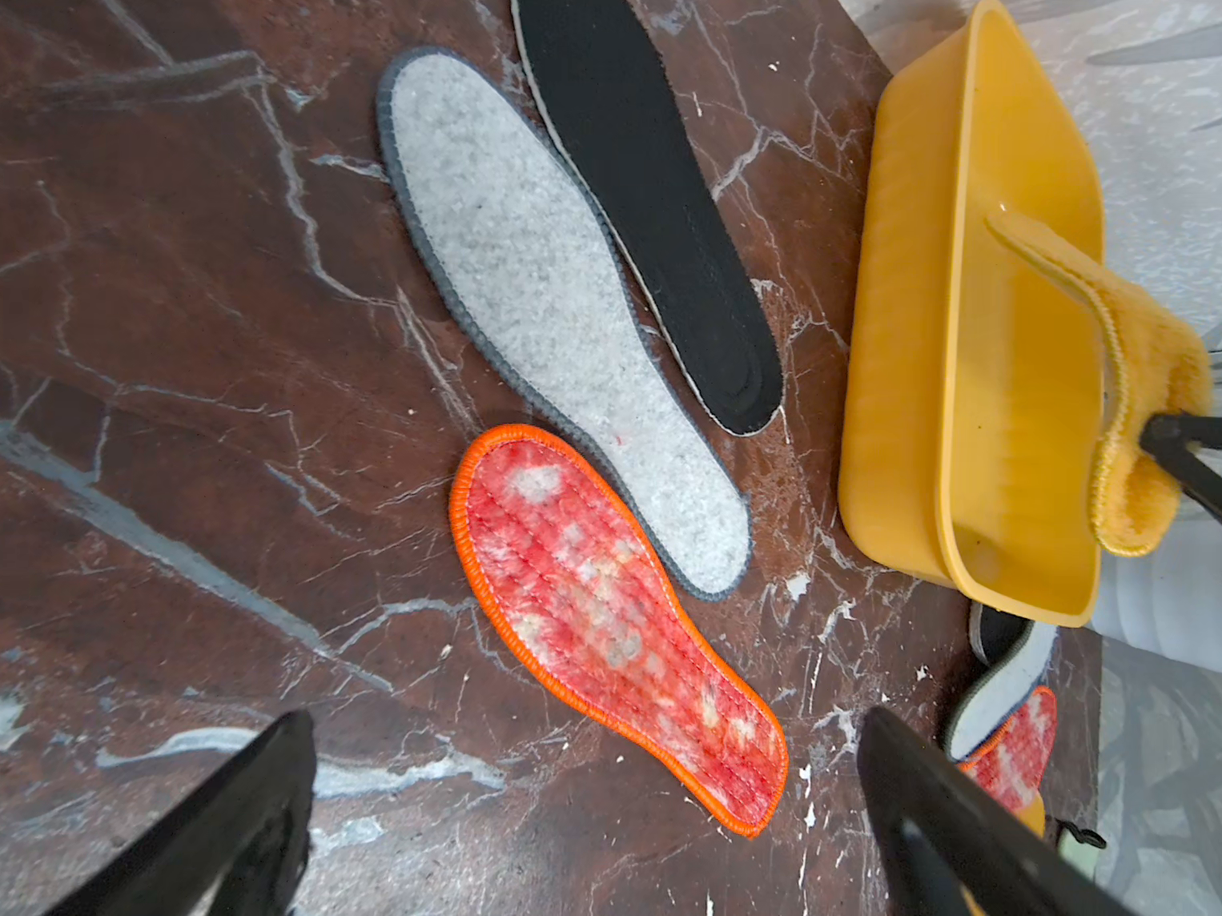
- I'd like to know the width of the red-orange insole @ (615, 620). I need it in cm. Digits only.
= 7.2
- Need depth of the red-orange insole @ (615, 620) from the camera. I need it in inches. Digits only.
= 9.2
